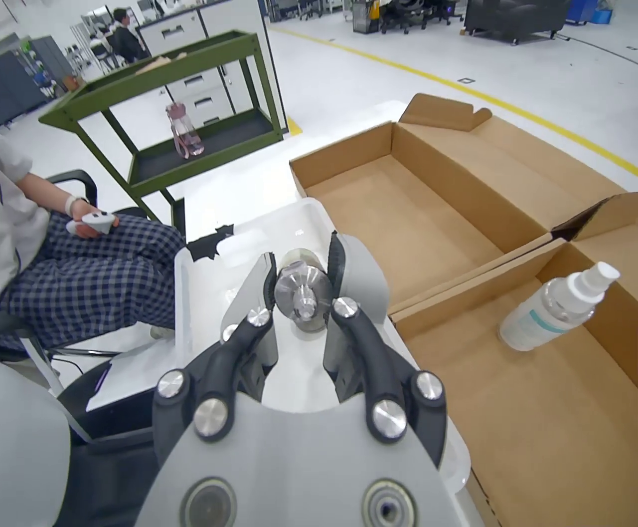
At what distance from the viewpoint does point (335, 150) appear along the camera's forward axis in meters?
0.432

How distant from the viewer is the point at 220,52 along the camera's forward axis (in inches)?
28.51

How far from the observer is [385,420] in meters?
0.055

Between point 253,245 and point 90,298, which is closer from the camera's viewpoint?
point 253,245

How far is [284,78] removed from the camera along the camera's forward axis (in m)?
2.807

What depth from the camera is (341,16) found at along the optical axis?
177.63 inches

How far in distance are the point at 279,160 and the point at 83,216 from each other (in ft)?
1.667

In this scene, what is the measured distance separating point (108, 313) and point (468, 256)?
70.2 cm

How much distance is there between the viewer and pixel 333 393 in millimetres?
262

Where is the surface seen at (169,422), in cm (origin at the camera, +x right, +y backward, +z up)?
(-3.7, -6.1, -4.5)

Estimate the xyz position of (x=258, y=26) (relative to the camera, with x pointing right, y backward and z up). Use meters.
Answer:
(-0.321, -1.459, 1.472)

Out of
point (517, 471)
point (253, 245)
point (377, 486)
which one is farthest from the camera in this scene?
point (253, 245)

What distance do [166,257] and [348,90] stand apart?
7.799 feet

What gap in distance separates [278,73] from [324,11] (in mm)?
3418

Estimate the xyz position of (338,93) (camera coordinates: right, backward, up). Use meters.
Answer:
(0.290, -2.239, 1.546)

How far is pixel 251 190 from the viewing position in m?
0.517

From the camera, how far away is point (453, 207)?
1.200ft

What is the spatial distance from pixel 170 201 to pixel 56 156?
2.971 meters

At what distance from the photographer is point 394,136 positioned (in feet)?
1.454

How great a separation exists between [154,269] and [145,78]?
60.2cm

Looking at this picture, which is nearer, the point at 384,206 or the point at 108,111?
the point at 384,206

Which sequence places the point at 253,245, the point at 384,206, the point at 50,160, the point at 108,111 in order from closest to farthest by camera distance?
the point at 253,245
the point at 384,206
the point at 108,111
the point at 50,160

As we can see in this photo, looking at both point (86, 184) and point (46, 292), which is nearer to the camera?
point (46, 292)
